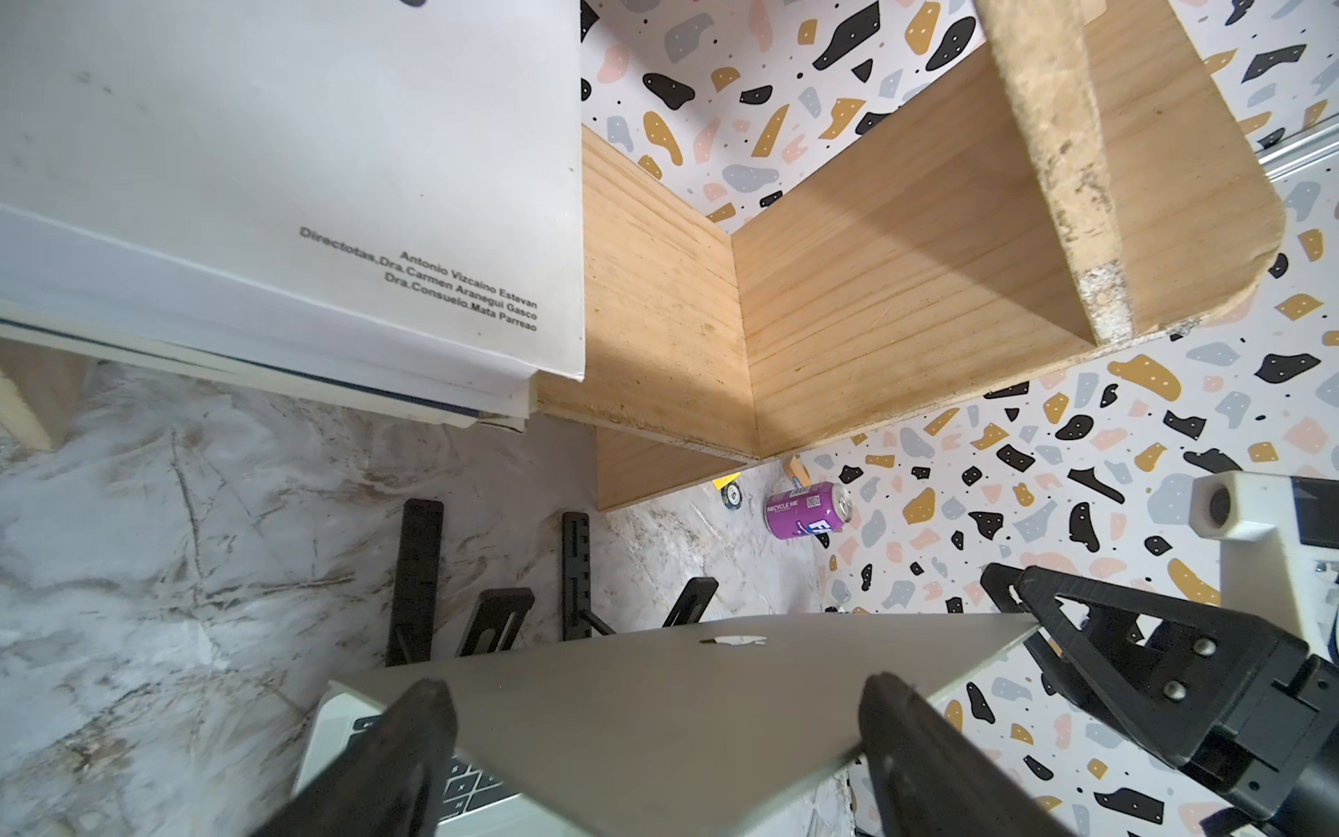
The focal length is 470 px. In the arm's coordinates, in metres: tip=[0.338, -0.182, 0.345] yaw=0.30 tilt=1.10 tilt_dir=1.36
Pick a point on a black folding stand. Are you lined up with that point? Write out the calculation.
Black folding stand: pixel (577, 566)
Going straight down, the gripper lands at: (320, 678)
Error right in the picture ≈ 0.188 m
Error up in the picture ≈ 0.087 m
Picture right, in the arm's axes = (cos(yaw), sin(yaw)) = (cos(0.30), sin(0.30)) = (0.955, 0.296)
Picture up, in the arm's axes = (-sin(yaw), cos(yaw)) = (-0.296, 0.955)
Move = error right · picture right + error up · picture up = 0.188 · (0.955, 0.296) + 0.087 · (-0.296, 0.955) = (0.154, 0.139) m
Target = tip + move = (0.338, -0.182) + (0.154, 0.139) = (0.492, -0.043) m
Length of the move = √(0.154² + 0.139²) = 0.207 m
Lined up (within 0.02 m)? 0.207 ≥ 0.02, so no
